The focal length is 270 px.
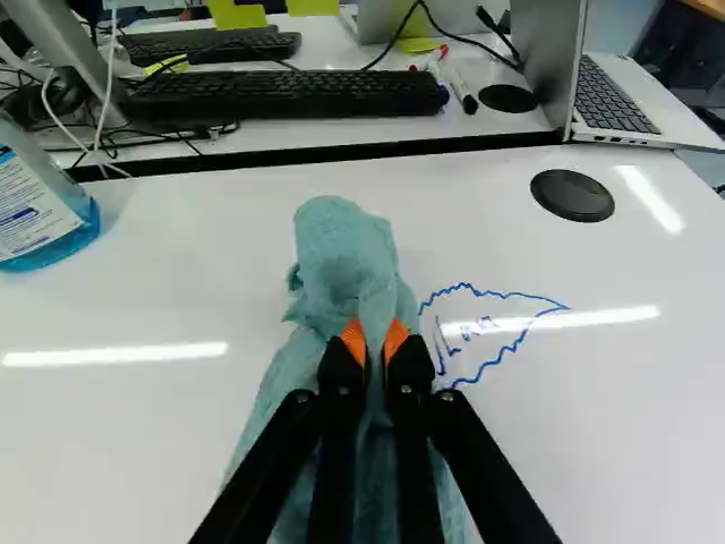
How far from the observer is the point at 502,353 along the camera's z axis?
20.8 centimetres

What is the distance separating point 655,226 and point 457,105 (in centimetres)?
29.8

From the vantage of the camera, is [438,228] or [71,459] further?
[438,228]

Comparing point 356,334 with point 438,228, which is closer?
point 356,334

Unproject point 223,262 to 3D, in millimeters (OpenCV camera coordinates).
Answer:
(-142, -19, 258)

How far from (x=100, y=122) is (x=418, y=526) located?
49.2cm

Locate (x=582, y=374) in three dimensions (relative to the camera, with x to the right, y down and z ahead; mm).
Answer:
(155, 69, 198)

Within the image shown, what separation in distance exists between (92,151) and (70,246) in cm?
17.3

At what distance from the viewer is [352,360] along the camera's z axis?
130mm

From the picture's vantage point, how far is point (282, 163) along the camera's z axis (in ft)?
1.158

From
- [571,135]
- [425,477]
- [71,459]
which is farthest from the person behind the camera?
[571,135]

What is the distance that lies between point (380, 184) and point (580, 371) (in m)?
0.262

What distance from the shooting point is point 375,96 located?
0.375 m

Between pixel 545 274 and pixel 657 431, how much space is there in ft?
0.440

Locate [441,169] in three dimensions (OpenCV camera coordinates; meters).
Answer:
(0.084, -0.139, 0.333)

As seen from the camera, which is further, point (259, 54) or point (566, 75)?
point (259, 54)

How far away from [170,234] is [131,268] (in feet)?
0.156

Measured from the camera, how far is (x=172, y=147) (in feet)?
1.153

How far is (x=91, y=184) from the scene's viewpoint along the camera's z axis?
32.5 centimetres

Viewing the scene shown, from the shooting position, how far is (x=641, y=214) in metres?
0.290

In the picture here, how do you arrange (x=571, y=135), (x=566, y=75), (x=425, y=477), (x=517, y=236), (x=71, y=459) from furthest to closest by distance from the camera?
(x=571, y=135), (x=566, y=75), (x=517, y=236), (x=71, y=459), (x=425, y=477)

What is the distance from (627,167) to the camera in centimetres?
33.5

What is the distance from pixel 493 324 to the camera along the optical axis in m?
0.221
